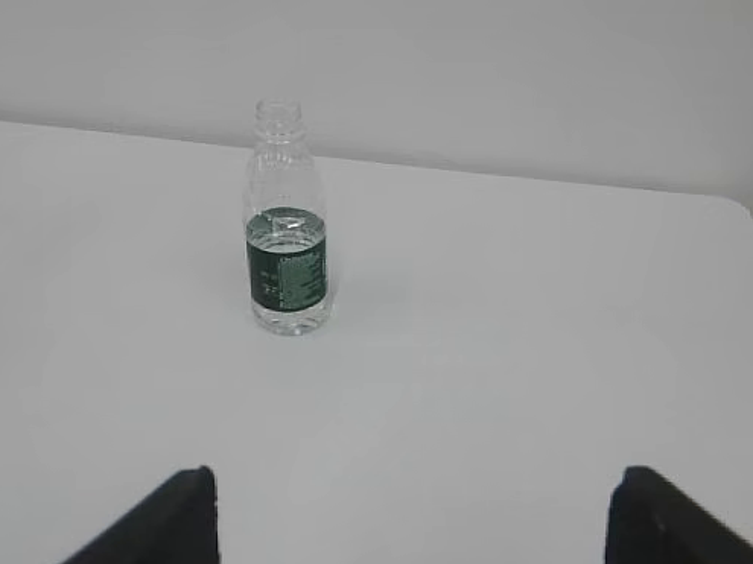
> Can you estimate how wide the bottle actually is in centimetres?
5.4
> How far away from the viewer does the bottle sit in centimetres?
50.4
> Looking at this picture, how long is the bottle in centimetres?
16.8
